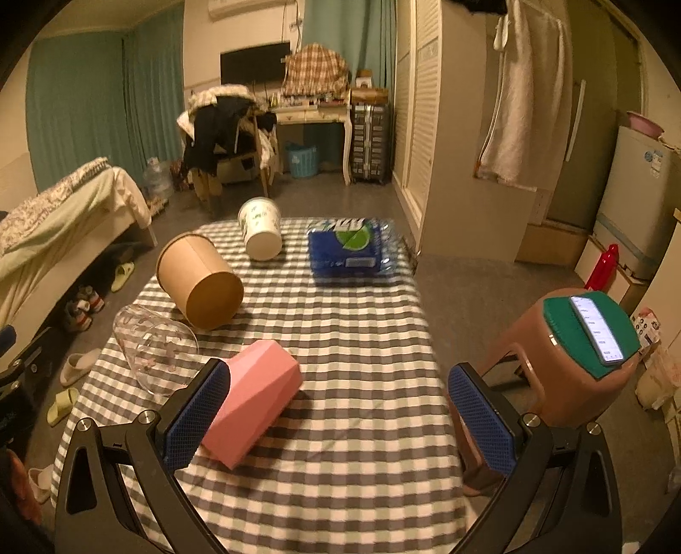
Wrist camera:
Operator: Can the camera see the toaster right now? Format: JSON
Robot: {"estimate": false}
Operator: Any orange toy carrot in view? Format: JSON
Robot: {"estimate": false}
